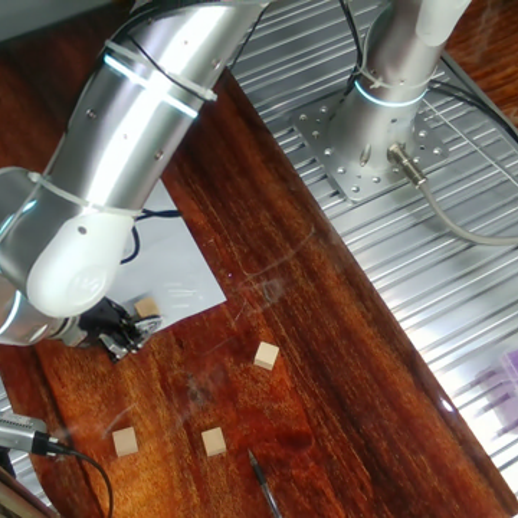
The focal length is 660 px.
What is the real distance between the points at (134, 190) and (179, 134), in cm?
6.8
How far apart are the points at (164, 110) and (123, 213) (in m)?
0.10
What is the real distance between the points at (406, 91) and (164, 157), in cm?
57.3
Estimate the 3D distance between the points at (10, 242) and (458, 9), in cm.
69.4
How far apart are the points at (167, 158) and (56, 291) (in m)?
0.16
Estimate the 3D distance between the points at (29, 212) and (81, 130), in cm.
9.7
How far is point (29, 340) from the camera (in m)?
0.80
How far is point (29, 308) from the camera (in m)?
0.77
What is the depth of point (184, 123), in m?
0.62
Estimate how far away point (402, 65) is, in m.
1.00
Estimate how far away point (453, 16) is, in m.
0.94
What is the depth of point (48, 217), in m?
0.62
